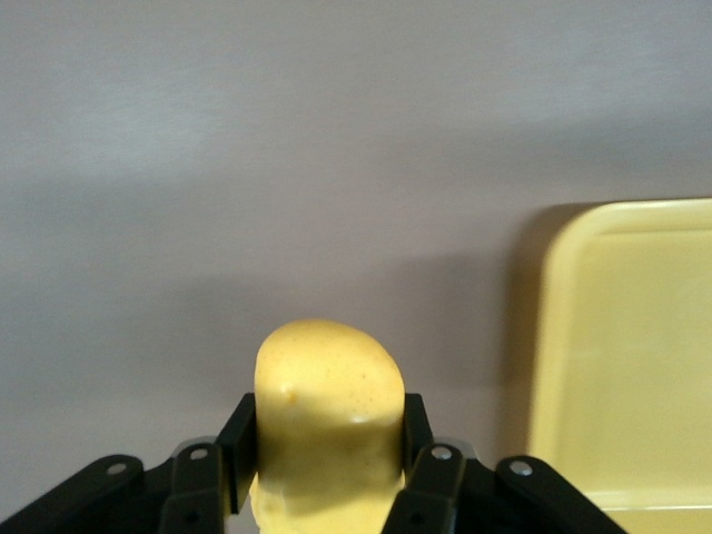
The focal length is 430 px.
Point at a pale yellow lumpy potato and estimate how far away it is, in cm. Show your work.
Position in the image: (329, 392)
Opposite edges: (256, 425), (401, 429)
Apparent size = √((401 - 256)² + (429 - 425)²) = 145 px
True size ≈ 4.6 cm
Distance = focal length × true size / apparent size = 430 × 4.6 / 145 = 13.6 cm
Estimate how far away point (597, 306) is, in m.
0.26
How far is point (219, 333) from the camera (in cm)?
28.1
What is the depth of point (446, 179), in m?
0.25
